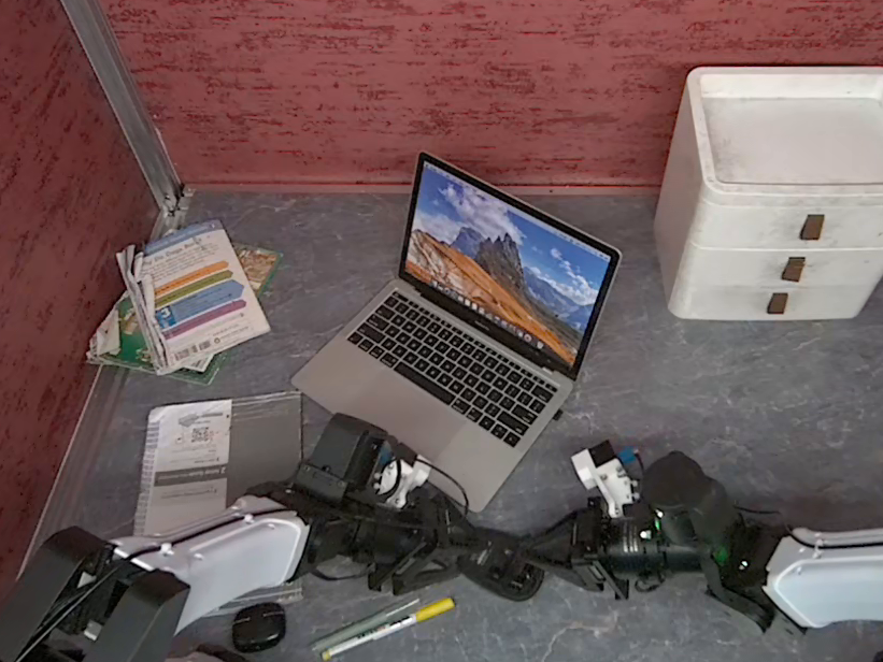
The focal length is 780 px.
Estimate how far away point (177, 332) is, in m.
1.047
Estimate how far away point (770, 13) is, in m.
1.026
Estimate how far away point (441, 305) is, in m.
1.071
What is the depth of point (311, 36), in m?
1.053
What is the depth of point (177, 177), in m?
1.253
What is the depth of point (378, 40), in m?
1.059
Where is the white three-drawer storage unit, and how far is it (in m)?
(781, 193), 0.896 m
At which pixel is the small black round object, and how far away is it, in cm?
(268, 619), 81.1 cm
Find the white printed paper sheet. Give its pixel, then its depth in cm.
(185, 478), 91.6 cm
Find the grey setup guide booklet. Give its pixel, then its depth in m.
(265, 432), 0.956 m
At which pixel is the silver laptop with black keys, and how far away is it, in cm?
(497, 305), 102.3 cm
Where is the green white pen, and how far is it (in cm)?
(387, 616), 81.9 cm
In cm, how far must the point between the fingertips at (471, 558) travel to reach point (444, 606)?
5.6
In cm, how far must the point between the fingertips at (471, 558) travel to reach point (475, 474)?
10.9
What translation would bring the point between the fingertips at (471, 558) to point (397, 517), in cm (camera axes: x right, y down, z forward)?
-7.1, -6.4, -6.2
